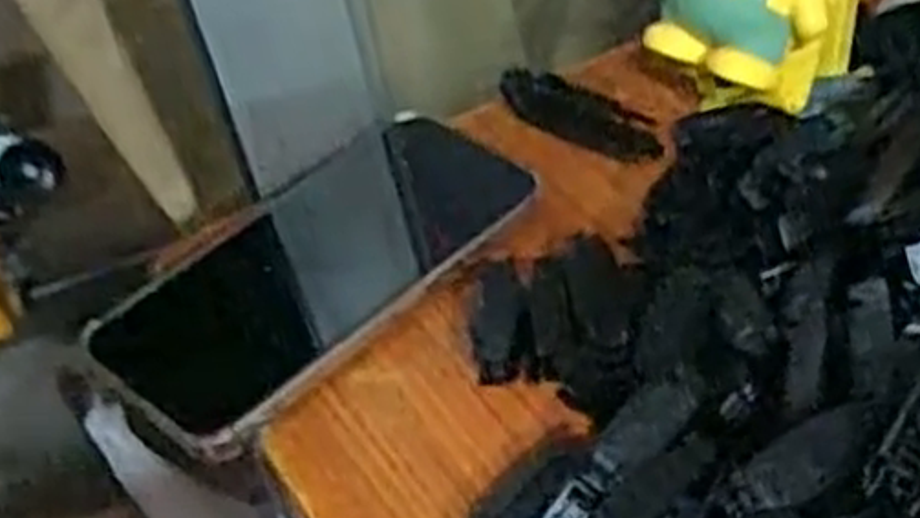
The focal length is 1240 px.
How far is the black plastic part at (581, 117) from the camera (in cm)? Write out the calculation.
Endpoints: (499, 83), (663, 151)
Physical span ≈ 7.4 cm
Apparent span = √((663 − 499)² + (151 − 83)²) = 178 px
Depth = focal length × physical span / apparent span = 1240 × 7.4 / 178 = 51.6 cm
